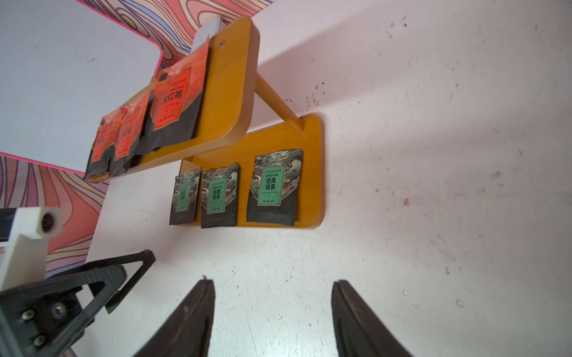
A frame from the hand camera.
Along the direction of approach, how far does the green tea bag at (273, 195) lie ahead of the tips?
a: 151 mm
b: 907 mm
c: 275 mm
d: 499 mm
-> a
Work out how far left or right the green tea bag at (273, 195) is from the claw.
-> left by 6 mm
Check the distance from my fingertips to the green label at (273, 172).
a: 109 mm
b: 285 mm
c: 176 mm
-> c
